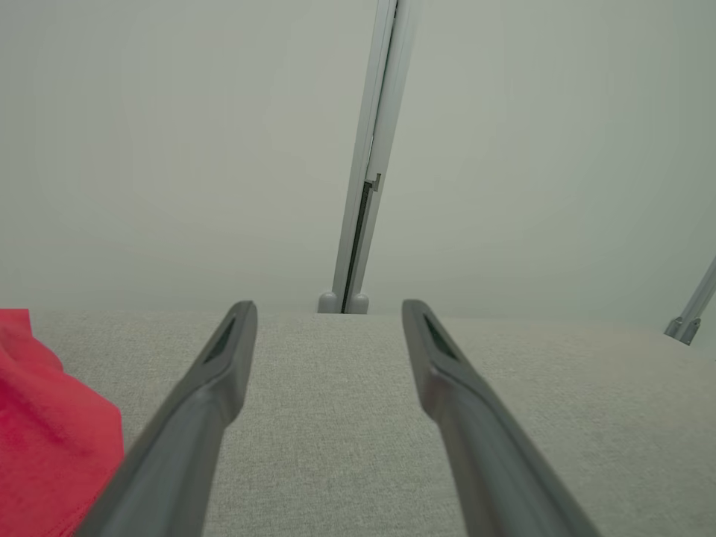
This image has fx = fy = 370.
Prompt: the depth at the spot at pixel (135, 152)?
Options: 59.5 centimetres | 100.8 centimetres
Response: 59.5 centimetres

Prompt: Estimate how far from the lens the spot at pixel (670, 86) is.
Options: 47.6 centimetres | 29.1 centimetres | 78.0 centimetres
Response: 78.0 centimetres

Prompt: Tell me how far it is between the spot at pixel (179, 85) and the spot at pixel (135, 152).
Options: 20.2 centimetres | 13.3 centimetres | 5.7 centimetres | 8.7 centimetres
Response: 13.3 centimetres

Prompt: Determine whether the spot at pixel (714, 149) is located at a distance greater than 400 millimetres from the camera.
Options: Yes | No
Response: Yes

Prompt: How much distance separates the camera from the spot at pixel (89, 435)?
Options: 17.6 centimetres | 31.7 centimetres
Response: 17.6 centimetres

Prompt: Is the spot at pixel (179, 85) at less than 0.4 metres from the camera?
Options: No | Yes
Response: No

